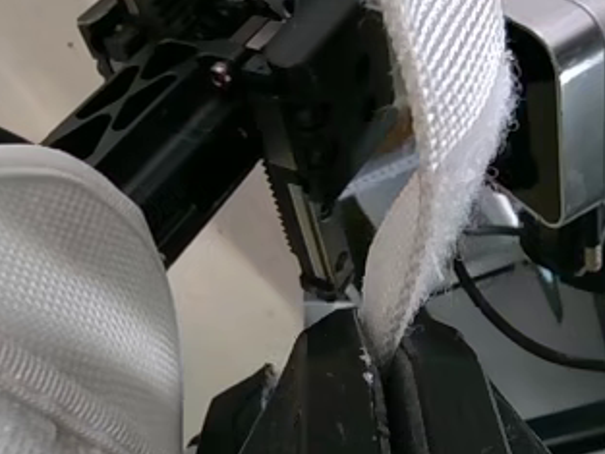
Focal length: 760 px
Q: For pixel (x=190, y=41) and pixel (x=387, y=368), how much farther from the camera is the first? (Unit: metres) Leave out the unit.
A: 0.066
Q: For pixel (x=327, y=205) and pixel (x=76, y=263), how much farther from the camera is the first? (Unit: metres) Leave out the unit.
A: 0.058
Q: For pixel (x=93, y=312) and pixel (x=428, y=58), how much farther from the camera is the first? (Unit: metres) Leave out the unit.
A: 0.028
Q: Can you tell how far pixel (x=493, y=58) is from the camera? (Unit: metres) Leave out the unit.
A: 0.080
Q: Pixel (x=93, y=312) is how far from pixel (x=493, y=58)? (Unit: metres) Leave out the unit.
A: 0.059
